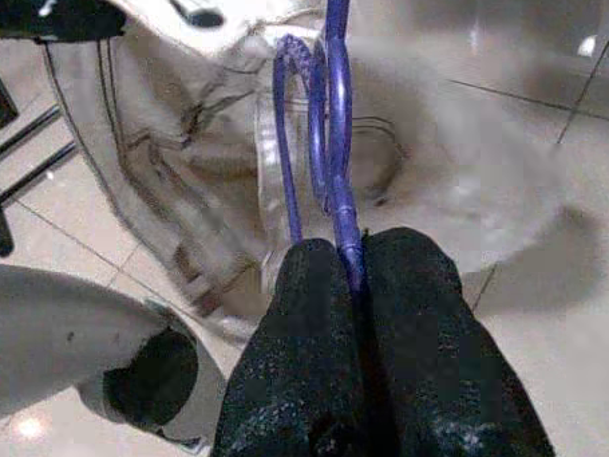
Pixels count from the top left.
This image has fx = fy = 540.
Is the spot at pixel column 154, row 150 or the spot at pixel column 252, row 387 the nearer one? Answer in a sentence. The spot at pixel column 252, row 387 is closest.
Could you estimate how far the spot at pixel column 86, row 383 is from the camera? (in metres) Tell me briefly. Close to 0.438 m.
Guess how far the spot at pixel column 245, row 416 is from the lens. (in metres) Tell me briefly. Roughly 0.062 m from the viewpoint.
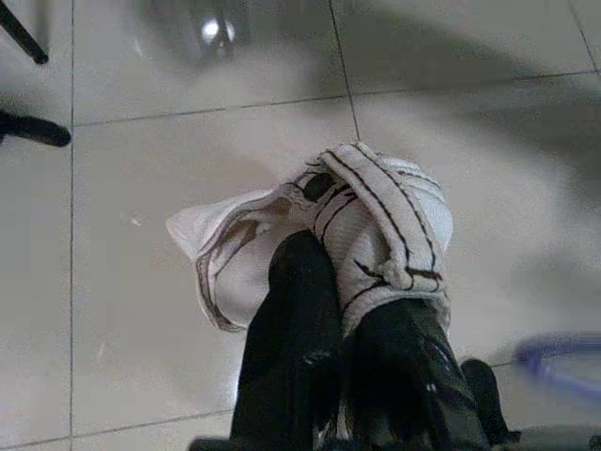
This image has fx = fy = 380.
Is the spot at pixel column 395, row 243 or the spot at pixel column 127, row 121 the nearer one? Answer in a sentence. The spot at pixel column 395, row 243 is closest.
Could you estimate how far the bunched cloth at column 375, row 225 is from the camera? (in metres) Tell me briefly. Close to 0.068 m.
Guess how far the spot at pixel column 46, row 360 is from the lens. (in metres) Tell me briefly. Roughly 0.658 m from the viewpoint.
